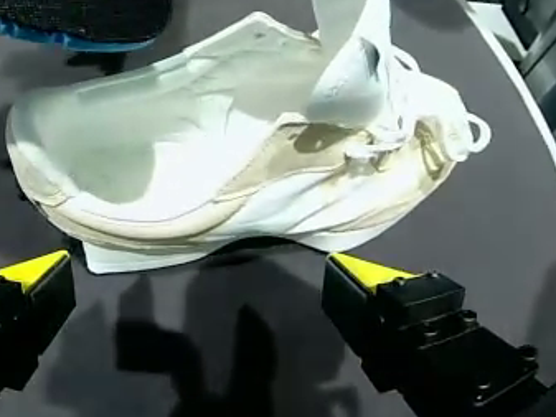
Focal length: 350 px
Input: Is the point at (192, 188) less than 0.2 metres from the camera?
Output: yes
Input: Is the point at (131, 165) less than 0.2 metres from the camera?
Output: yes
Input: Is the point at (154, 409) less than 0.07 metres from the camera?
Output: no
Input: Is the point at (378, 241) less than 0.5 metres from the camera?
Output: yes
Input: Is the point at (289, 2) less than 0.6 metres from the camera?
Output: yes
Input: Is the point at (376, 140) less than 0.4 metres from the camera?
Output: yes
